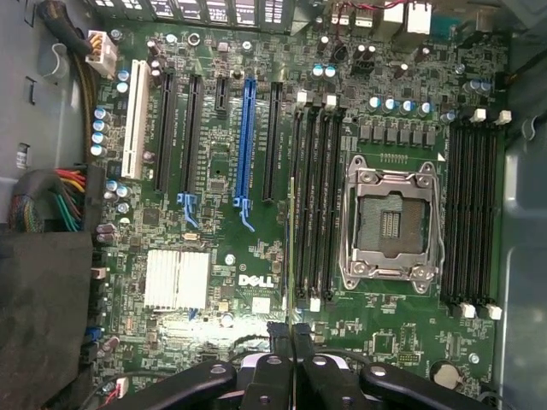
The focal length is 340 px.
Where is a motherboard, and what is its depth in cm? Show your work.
Pixel: (287, 171)
Edges: (107, 188), (499, 208)
Span in pixels = sqrt((499 - 107)^2 + (208 - 188)^2) = 393 px
True span ≈ 30.2 cm
Depth = focal length * true span / span in pixels = 340 * 30.2 / 393 = 26.1 cm
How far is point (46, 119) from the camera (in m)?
0.21
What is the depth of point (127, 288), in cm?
25.1
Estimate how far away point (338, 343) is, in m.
0.26
